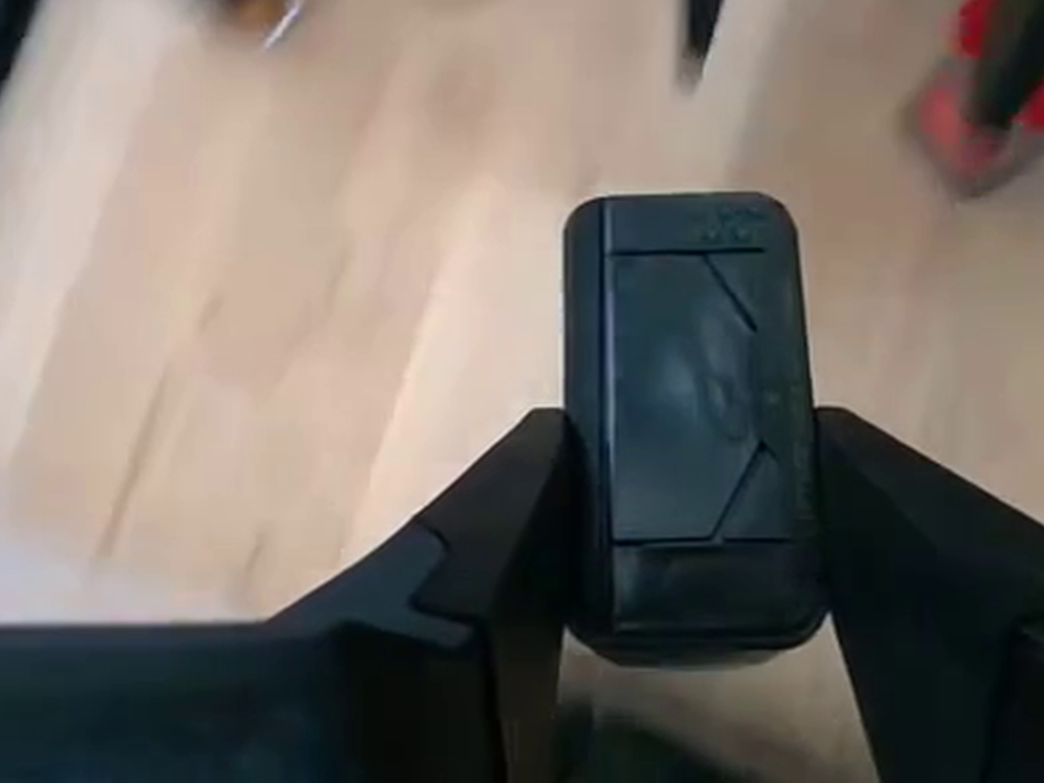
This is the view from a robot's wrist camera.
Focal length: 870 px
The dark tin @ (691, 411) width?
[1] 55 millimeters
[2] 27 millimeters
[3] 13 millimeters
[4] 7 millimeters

2

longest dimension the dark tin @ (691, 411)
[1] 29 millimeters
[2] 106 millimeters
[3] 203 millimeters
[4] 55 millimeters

4

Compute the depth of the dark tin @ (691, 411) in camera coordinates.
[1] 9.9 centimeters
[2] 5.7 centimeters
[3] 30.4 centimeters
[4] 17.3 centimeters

1

